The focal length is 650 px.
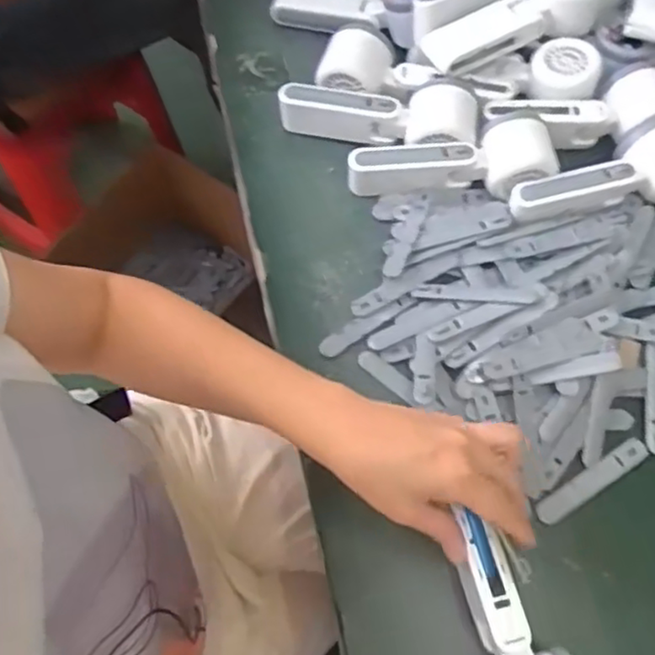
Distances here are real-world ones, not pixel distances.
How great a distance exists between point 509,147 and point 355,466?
30.3 cm

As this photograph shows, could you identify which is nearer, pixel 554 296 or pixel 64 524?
pixel 64 524

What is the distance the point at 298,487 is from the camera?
1.794 feet

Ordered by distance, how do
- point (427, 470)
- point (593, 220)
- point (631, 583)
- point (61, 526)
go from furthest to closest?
point (593, 220) > point (631, 583) > point (427, 470) > point (61, 526)

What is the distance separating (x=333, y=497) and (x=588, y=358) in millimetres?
213

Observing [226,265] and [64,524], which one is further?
[226,265]

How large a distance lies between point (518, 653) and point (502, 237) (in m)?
0.300

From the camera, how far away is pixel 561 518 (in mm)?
451

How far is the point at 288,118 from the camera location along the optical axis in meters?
0.562

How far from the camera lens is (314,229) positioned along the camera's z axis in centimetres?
54.1

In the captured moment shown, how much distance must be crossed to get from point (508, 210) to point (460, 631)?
12.49 inches

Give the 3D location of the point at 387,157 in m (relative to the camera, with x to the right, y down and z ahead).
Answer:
(0.049, -0.139, 0.530)

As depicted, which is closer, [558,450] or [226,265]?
[558,450]

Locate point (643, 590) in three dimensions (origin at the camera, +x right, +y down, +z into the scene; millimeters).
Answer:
(212, 176, 433)

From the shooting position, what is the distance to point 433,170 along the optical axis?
20.85 inches

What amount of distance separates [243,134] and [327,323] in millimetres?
196

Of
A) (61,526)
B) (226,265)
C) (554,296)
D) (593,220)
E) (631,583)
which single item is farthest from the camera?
(226,265)

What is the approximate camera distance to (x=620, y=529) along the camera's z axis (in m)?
0.448

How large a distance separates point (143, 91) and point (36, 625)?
1034mm

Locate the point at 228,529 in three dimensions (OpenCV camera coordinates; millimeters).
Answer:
(-84, 173, 550)

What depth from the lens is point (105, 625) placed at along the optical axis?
301 millimetres

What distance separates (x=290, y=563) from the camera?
564 millimetres

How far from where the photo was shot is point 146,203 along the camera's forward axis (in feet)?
4.084
